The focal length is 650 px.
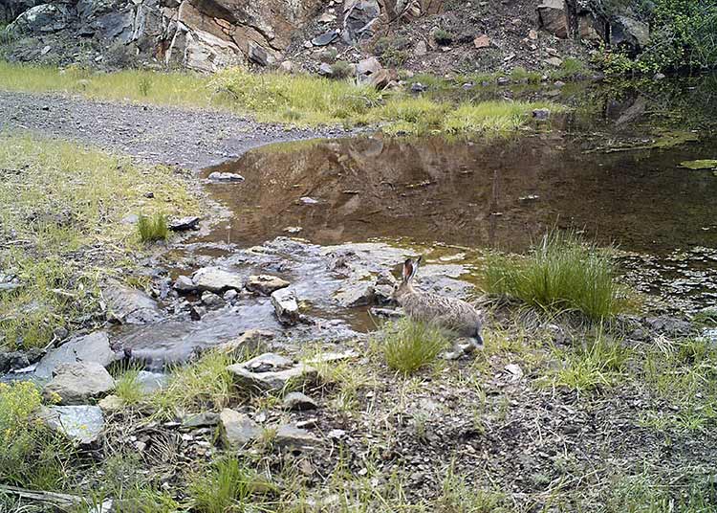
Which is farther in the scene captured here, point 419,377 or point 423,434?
point 419,377

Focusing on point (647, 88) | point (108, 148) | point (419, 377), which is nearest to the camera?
point (419, 377)

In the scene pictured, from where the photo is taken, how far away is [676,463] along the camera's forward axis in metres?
2.84

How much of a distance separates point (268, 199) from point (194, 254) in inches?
88.8

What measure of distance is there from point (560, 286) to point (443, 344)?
1.08 m

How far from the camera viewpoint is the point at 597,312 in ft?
14.2

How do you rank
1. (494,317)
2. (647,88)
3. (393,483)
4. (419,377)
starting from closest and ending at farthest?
(393,483)
(419,377)
(494,317)
(647,88)

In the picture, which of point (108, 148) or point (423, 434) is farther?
point (108, 148)

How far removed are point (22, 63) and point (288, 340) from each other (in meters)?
19.5

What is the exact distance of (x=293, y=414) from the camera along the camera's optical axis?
10.8 feet

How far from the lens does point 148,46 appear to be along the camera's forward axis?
2033 centimetres

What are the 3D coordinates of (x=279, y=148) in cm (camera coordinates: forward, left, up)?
(1137, 138, 188)

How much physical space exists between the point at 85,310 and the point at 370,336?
2162mm

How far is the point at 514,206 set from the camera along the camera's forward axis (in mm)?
7668

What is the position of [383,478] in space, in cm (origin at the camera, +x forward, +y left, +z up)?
(283, -11, -96)

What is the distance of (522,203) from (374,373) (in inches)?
183

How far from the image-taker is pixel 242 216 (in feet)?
24.5

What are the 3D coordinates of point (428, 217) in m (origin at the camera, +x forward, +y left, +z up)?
(7.44, -0.80, 0.44)

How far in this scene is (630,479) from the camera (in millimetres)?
2701

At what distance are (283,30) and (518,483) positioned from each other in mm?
21528

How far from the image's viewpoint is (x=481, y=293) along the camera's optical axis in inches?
199

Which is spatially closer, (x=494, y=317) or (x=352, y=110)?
(x=494, y=317)

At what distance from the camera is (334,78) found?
1830 centimetres
